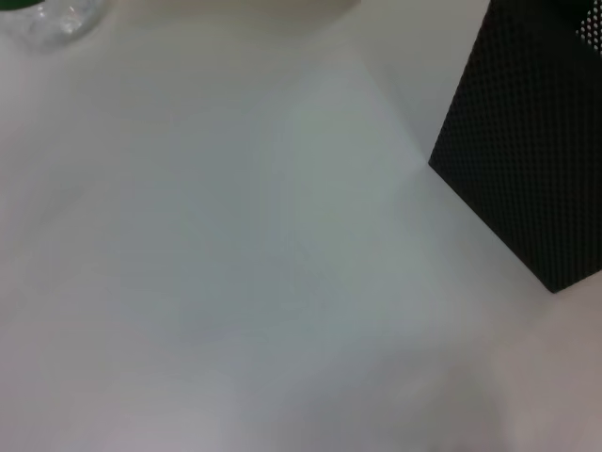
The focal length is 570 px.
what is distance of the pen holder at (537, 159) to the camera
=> About 0.170 m.
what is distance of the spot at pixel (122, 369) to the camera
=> About 0.215 m.
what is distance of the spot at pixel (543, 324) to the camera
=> About 0.213 m.
